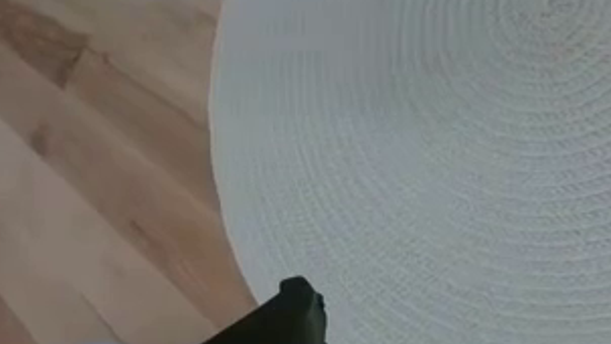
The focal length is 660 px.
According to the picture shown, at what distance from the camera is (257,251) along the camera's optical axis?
1.045 feet

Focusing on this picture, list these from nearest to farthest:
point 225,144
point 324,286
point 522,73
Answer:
point 522,73
point 324,286
point 225,144

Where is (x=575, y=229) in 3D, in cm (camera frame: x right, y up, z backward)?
(9.6, -2.1, -22.3)

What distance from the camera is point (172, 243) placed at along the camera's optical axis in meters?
0.36

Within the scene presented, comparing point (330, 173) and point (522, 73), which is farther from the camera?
point (330, 173)

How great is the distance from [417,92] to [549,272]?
9.6cm

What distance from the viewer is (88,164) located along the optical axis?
16.57 inches

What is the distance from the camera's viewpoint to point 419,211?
0.27 meters

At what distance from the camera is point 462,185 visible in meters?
0.26

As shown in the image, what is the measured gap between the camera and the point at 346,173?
0.964 feet

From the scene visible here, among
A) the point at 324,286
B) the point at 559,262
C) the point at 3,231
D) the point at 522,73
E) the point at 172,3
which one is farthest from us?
the point at 3,231

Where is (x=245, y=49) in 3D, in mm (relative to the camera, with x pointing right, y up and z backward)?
(-29, 63, -353)

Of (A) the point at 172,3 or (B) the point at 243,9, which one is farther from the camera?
(A) the point at 172,3

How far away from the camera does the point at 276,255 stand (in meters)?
0.31

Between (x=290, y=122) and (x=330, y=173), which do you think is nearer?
(x=330, y=173)

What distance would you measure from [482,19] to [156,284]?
0.21 metres

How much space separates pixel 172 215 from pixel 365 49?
0.453 feet

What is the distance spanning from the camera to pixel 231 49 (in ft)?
1.18

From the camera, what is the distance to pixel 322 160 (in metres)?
0.30

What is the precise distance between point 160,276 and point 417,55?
0.18 m

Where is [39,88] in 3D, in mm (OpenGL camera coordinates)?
(-172, 55, -475)

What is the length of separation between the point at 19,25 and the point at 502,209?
15.67 inches

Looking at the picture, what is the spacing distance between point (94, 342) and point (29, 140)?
156 mm
